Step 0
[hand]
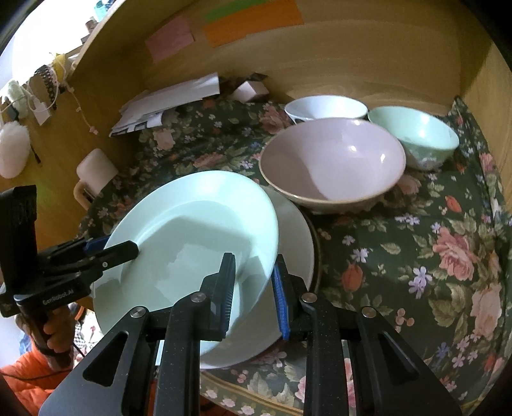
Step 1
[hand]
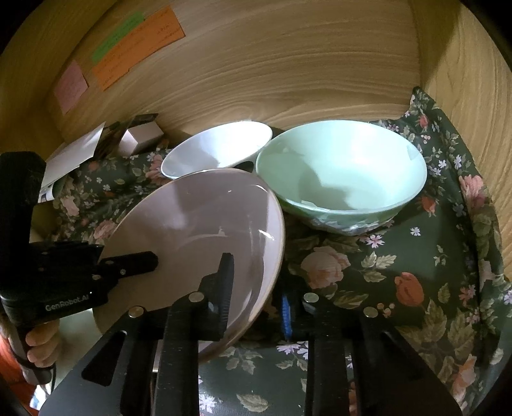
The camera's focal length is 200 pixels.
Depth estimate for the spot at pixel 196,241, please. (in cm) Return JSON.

{"result_cm": 16.9}

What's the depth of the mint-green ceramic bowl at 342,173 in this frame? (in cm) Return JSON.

{"result_cm": 18.6}

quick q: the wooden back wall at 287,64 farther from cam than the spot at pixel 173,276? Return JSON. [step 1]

{"result": true}

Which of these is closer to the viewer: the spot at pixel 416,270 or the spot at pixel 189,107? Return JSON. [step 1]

{"result": "spot at pixel 416,270"}

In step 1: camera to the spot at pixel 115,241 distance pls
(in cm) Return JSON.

{"result_cm": 14.8}

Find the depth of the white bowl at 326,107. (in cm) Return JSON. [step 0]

{"result_cm": 32.0}

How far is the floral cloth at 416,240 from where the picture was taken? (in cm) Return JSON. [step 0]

{"result_cm": 13.1}

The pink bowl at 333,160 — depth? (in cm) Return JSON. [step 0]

{"result_cm": 23.0}

